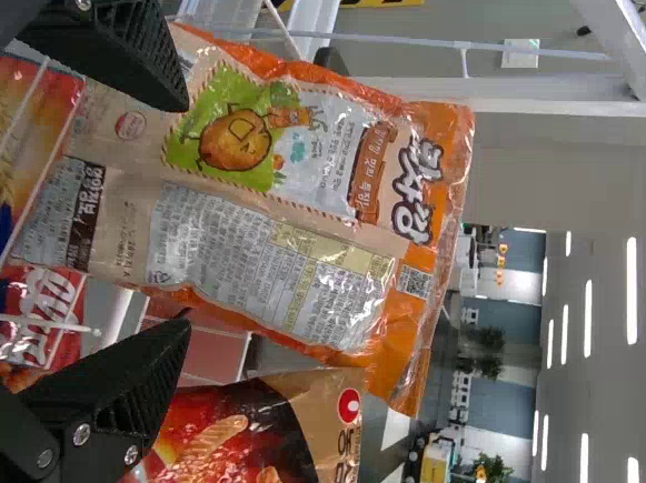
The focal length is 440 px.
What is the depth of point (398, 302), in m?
0.22
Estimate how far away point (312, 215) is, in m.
0.21
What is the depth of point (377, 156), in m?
0.22
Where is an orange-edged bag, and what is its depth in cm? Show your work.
Location: (287, 208)
Edge pixels: (78, 117), (448, 265)
Apparent span = sqrt((448 - 78)**2 + (265 - 117)**2) = 399 px
Physical span ~ 19.5 cm
Distance from the camera = focal length * physical span / apparent span = 440 * 19.5 / 399 = 21.5 cm
